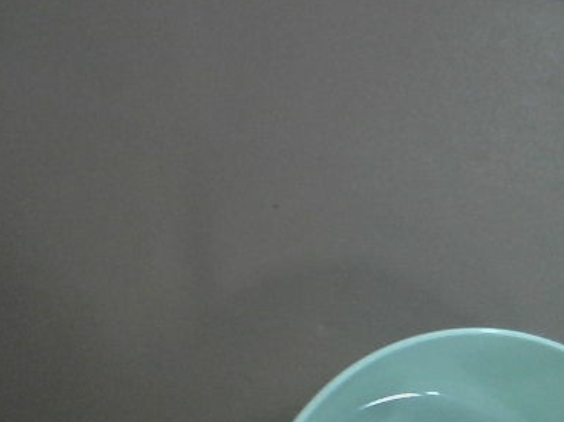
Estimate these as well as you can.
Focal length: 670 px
The spot at (424, 195) has a depth from the camera of 0.218 meters.
The direct distance between the spot at (120, 251) and the spot at (393, 291) works out to 0.084 meters.
In this image, the depth of the spot at (183, 349) is roughly 0.195 meters.
The camera is separated from the spot at (381, 284) by 0.209 meters.
The spot at (543, 308) has a depth from the camera of 0.215 meters.
In this image, the depth of the spot at (280, 411) is roughly 0.195 meters.
